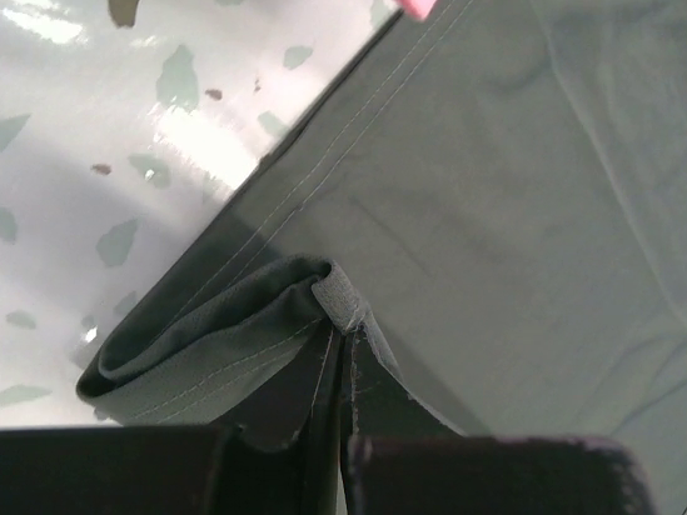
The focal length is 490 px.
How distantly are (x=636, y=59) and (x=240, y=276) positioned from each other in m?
0.234

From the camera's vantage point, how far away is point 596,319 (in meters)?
0.292

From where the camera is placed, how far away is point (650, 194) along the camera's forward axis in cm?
28.4

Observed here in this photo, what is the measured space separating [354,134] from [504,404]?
17.9cm

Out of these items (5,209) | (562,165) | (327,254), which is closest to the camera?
(5,209)

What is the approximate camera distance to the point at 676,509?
428 mm

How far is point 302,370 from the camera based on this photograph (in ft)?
0.331

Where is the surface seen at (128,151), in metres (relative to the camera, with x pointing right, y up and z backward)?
(-0.067, 0.033, -0.154)

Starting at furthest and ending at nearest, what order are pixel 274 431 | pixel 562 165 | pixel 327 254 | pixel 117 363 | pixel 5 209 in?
pixel 562 165
pixel 327 254
pixel 117 363
pixel 5 209
pixel 274 431

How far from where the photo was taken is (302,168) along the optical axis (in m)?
0.181

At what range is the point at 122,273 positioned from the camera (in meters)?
0.162

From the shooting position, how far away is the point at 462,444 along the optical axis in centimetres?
3.3

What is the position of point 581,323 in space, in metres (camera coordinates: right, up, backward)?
(0.143, -0.040, -0.286)

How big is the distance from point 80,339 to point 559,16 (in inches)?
9.34

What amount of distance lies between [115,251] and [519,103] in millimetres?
180

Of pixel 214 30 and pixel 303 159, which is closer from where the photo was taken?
pixel 214 30

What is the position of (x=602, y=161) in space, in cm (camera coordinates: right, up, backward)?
(14.1, 5.2, -25.6)

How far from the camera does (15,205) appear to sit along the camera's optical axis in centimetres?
14.5

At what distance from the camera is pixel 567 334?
282mm

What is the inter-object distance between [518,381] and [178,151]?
0.712 ft

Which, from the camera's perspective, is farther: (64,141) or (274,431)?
(64,141)

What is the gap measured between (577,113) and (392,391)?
0.209 m

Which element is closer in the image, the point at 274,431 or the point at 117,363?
the point at 274,431
